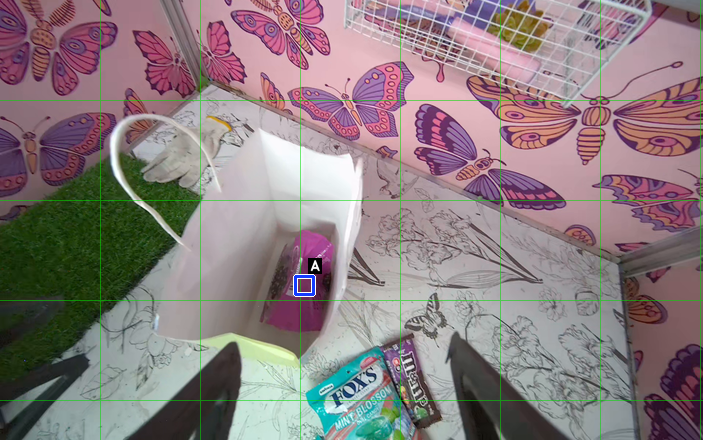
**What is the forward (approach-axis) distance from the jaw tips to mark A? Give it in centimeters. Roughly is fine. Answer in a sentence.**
The along-axis distance from the fingertips to mark A works out to 20 cm.

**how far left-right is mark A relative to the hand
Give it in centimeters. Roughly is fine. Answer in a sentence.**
The TCP must translate sideways to align with mark A, by 6 cm left.

